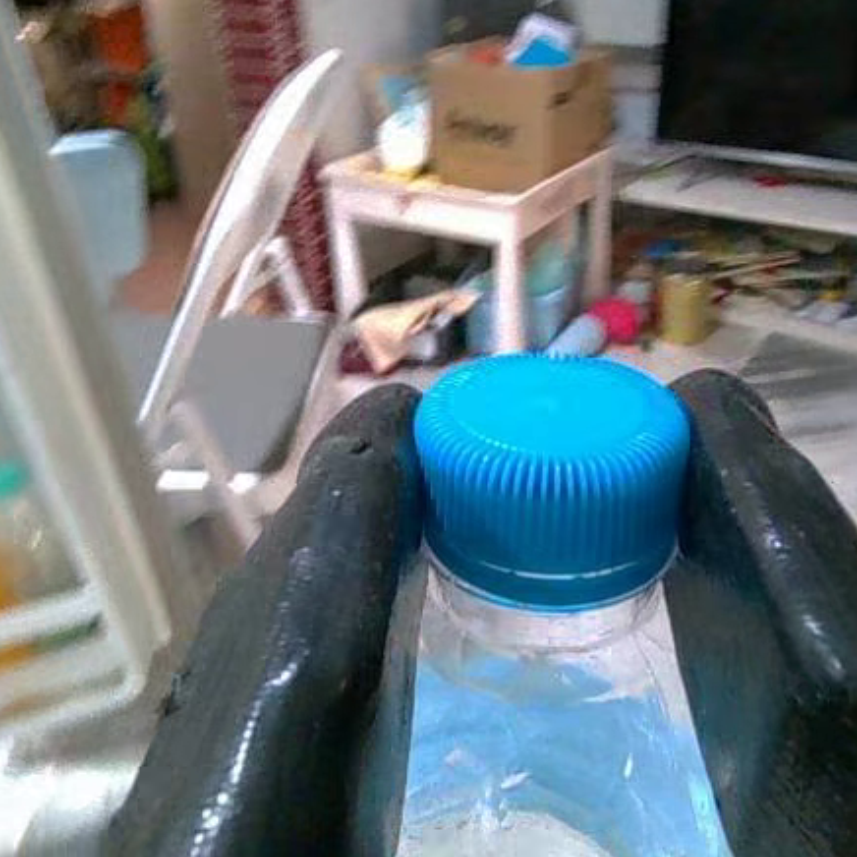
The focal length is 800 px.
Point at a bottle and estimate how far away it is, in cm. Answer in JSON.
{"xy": [561, 561], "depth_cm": 7.7}
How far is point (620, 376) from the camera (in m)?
0.092
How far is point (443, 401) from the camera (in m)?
0.087
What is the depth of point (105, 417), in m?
0.625
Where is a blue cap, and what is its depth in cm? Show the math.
Position in the image: (553, 458)
Edge pixels: (426, 475), (681, 490)
Size in pixels = sqrt((681 - 426)^2 + (490 - 475)^2) = 255 px
Physical size ≈ 2.6 cm
Distance from the camera = focal length * physical size / size in pixels = 800 * 2.6 / 255 = 8.2 cm
